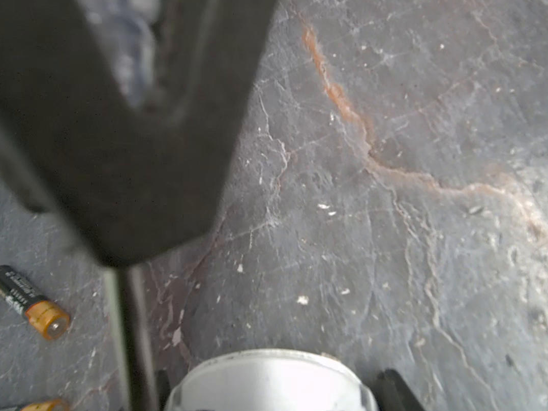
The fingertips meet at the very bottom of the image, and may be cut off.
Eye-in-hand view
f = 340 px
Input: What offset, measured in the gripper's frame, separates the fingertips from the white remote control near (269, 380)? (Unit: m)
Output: right 0.000 meters, up 0.007 meters, back 0.000 meters
